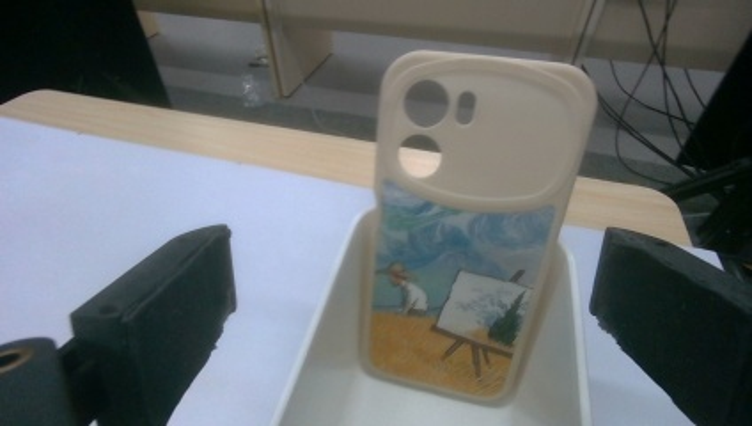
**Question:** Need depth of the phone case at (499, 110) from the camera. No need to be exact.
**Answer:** 15 centimeters.

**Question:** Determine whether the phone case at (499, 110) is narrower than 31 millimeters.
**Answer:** No.

